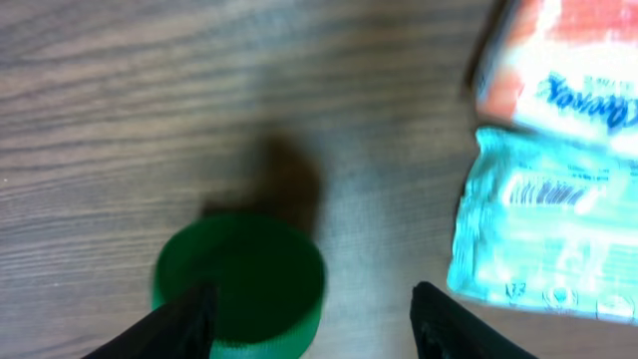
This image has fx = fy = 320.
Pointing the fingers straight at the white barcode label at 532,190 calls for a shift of 8.0 cm to the right and 1.7 cm up.
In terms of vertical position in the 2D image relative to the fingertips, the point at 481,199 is further up.
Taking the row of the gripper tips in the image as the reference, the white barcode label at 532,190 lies above it.
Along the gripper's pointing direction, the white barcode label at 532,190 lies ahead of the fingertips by 3.5 cm.
